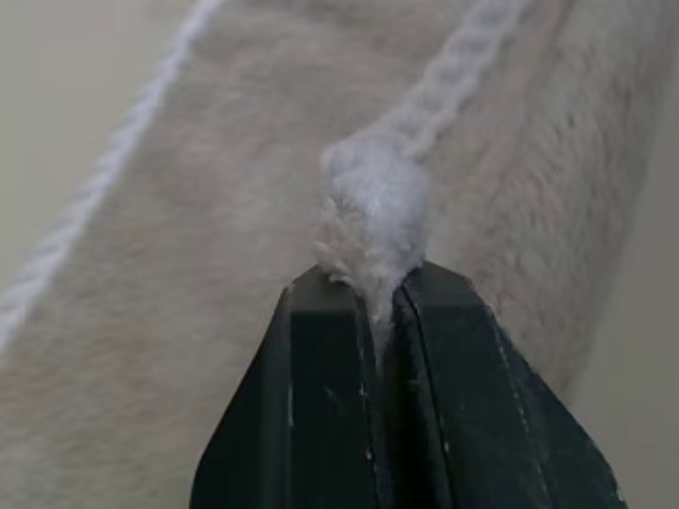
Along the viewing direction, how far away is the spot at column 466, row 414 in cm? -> The distance from the camera to the spot at column 466, row 414 comes out to 6.7 centimeters.
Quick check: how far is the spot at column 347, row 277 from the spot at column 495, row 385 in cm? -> The spot at column 495, row 385 lies at a distance from the spot at column 347, row 277 of about 2.1 centimeters.
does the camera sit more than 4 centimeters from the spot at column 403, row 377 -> Yes.
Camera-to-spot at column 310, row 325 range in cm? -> The spot at column 310, row 325 appears at a camera distance of 7.7 centimeters.
